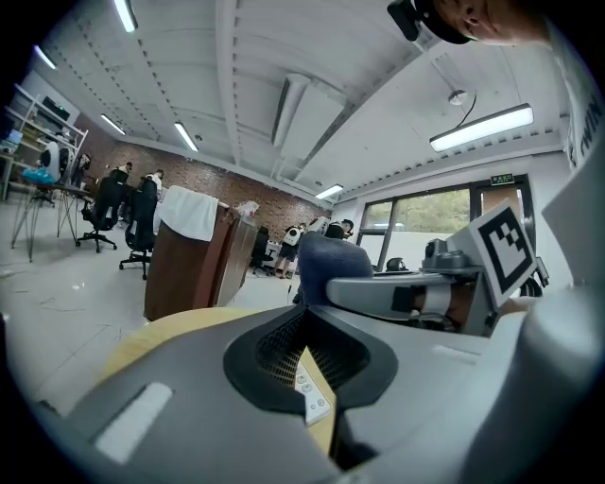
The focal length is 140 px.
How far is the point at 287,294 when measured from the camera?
235.9 cm

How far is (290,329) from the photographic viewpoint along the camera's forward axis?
8.4 centimetres

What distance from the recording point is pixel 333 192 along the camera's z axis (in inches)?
130.79

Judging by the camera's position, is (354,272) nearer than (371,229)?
Yes

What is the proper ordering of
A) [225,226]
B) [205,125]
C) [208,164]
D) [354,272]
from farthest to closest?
[208,164], [205,125], [225,226], [354,272]

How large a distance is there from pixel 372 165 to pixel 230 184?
3.725 m

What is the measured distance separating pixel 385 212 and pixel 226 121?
150.38 inches

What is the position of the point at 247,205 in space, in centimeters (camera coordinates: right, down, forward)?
(-48.2, -27.5, 115.4)

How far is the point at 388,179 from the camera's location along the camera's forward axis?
260.3 centimetres

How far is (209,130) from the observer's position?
2495mm

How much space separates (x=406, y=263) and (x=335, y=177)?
2.567 metres

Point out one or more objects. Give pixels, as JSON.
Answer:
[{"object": "phone", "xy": [312, 403]}]

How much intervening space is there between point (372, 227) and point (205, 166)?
496.8cm

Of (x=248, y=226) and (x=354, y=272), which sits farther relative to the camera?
(x=248, y=226)

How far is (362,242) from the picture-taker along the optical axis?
350.4 cm

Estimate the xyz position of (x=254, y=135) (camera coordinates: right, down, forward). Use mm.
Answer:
(-1032, -2163, 2545)

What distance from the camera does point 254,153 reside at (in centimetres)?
323.8

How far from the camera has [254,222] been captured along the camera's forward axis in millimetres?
1499
